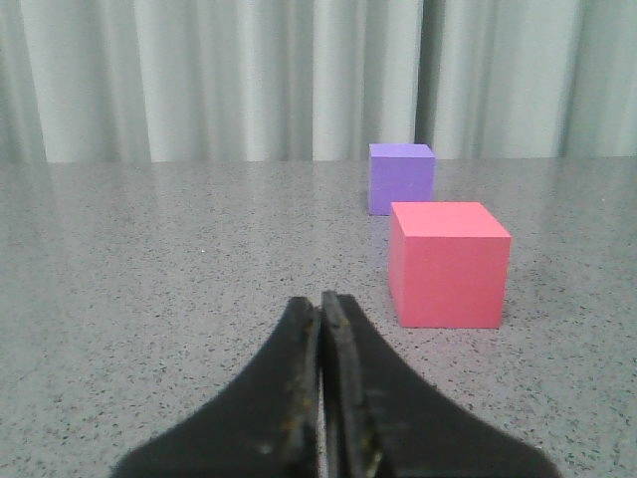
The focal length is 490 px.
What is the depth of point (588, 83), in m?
0.716
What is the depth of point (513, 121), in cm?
71.9
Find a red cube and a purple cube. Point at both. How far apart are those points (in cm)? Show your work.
Red cube: pixel (447, 263), depth ≈ 28.2 cm
Purple cube: pixel (400, 178), depth ≈ 47.2 cm
Gap in the image plane ≈ 6.4 cm
Depth gap = 47.2 − 28.2 = 19.0 cm
Distance = √(gap in the image plane² + depth gap²) = √(6.4² + 19.0²) = 20.0 cm
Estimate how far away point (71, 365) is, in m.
0.265
